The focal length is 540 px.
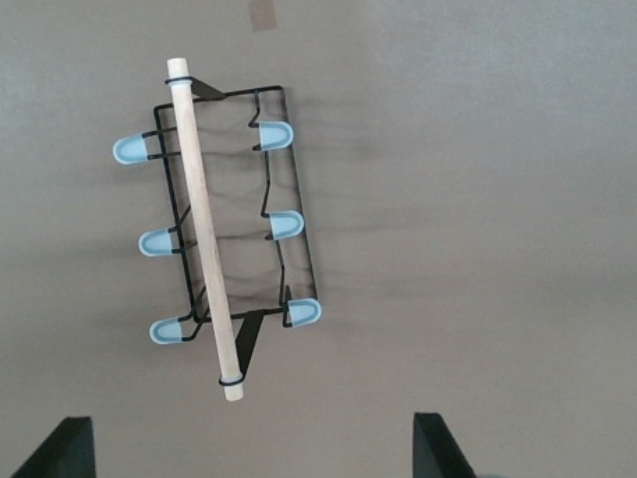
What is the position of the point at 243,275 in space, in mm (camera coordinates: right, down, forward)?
(-79, 38, 565)

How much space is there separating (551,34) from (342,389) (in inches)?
16.38

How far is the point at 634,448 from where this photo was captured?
0.607m

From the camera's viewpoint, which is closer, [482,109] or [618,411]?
[482,109]

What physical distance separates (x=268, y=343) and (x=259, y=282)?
0.224 ft

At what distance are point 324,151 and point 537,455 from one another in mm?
404

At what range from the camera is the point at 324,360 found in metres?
0.584

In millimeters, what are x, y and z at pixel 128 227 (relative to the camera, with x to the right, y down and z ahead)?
(-198, -12, 553)

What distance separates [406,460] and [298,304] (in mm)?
220

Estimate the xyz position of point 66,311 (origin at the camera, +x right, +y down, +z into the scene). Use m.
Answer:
(-0.273, 0.078, 0.570)

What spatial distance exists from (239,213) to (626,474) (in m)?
0.508

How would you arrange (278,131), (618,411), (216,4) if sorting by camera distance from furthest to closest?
1. (618,411)
2. (216,4)
3. (278,131)

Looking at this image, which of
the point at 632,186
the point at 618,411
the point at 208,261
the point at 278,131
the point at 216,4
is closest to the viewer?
the point at 208,261

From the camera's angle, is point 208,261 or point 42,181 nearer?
point 208,261

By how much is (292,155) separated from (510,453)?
40.2 cm

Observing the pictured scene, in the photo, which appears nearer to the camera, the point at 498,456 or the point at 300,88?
the point at 300,88

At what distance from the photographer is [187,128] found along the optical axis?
35.8cm

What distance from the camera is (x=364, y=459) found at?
60.7 centimetres

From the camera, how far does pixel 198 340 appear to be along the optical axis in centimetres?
57.9

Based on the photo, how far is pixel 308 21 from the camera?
1.692 ft

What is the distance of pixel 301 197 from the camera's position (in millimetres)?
549

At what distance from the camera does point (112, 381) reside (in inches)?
23.09

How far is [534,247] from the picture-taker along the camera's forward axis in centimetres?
56.2
